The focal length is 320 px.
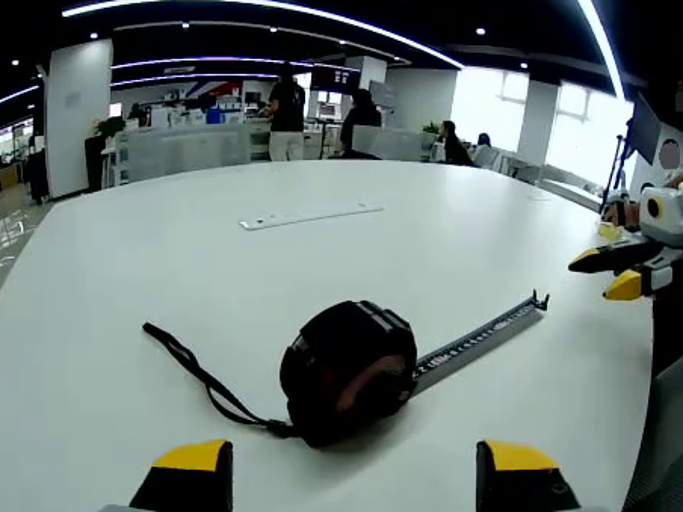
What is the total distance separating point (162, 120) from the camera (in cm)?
408.7

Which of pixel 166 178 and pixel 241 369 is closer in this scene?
pixel 241 369

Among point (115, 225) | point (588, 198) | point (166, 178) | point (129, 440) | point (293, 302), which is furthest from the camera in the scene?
point (588, 198)

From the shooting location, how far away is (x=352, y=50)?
20.154 feet

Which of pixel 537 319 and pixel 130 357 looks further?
pixel 537 319

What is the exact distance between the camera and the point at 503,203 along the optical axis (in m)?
0.954

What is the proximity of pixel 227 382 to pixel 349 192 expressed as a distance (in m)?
0.616

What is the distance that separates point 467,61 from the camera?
18.111ft

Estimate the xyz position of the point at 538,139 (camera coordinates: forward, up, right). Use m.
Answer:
(4.712, 2.261, 3.474)

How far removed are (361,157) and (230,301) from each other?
167.1cm

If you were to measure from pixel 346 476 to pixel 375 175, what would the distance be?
3.136 ft

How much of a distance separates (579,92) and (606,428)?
6.291 m

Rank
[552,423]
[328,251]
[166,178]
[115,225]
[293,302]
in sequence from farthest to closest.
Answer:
[166,178] → [115,225] → [328,251] → [293,302] → [552,423]

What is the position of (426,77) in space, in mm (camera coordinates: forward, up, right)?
(6285, 4152, 1813)

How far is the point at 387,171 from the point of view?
44.74 inches

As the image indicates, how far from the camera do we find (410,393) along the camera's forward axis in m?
0.210

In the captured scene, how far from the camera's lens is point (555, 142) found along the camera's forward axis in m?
4.493

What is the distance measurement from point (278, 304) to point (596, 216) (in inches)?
65.62

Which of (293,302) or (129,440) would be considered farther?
(293,302)

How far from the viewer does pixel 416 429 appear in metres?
0.192

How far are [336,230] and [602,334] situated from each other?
435 mm

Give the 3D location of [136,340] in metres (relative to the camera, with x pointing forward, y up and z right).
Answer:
(0.245, -0.070, -0.193)

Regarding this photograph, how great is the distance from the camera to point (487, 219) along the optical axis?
28.23 inches
